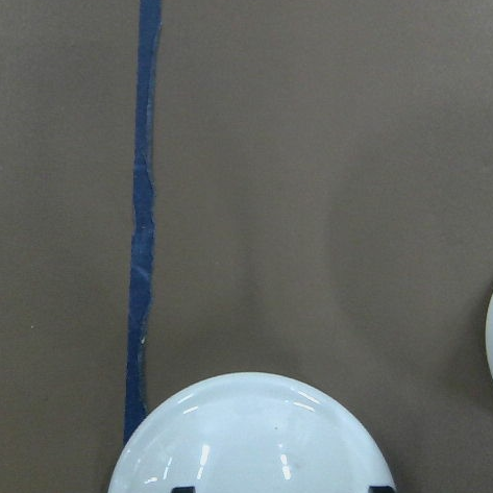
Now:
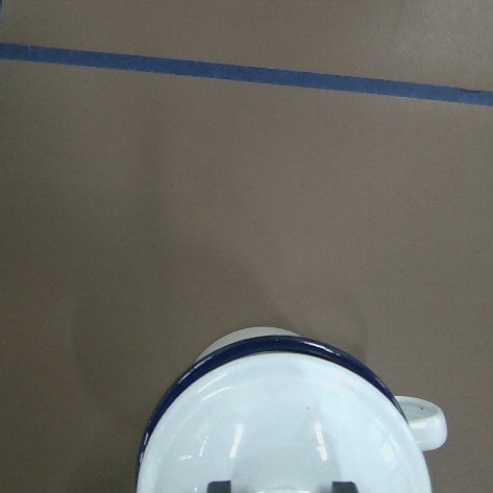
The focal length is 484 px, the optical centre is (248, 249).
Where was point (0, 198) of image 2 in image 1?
[193, 63]
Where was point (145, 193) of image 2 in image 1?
[397, 38]
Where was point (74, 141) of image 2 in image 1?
out of view
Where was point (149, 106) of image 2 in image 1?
out of view
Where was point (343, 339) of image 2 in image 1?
out of view
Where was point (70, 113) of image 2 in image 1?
out of view
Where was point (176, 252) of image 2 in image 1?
[451, 118]
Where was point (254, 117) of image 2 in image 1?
out of view
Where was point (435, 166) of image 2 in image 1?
out of view
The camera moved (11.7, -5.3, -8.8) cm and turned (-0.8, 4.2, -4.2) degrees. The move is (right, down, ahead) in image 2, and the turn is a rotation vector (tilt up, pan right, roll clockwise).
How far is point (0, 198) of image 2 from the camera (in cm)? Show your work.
Match in image 1: (193, 63)
Lens distortion: small
With the camera's turn undone = (193, 63) rotated by (0.8, -4.2, 4.2) degrees = (171, 48)
Shift in x = 171 − 0 = 171 px
Pixels from centre = 171 − 248 = -77 px
Depth = (focal length × move right − pixels from centre × move ahead) ÷ shift = (484 × 11.7 − (-77) × (-8.8)) ÷ 171 = (5662.8 − 677.6) ÷ 171 = 4985.2 ÷ 171 = 29.2 cm
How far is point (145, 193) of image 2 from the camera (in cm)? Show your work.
Match in image 1: (397, 38)
Lens distortion: small
With the camera's turn undone = (397, 38) rotated by (0.8, -4.2, 4.2) degrees = (375, 44)
Shift in x = 375 − 145 = 230 px
Pixels from centre = 375 − 248 = 127 px
Depth = (focal length × move right − pixels from centre × move ahead) ÷ shift = (484 × 11.7 − 127 × (-8.8)) ÷ 230 = (5662.8 − (-1117.6)) ÷ 230 = 6780.4 ÷ 230 = 29.5 cm
